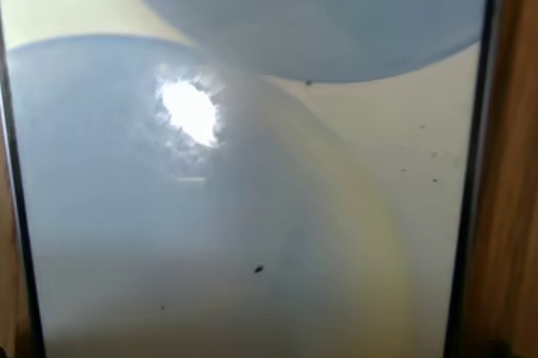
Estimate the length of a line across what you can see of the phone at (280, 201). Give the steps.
True span ≈ 7.8 cm
Edge pixels: (15, 201), (473, 201)
Span in the image = 473 - 15 = 458 px
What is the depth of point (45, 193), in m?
0.08
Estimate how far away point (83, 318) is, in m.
0.09
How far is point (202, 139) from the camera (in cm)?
7.9
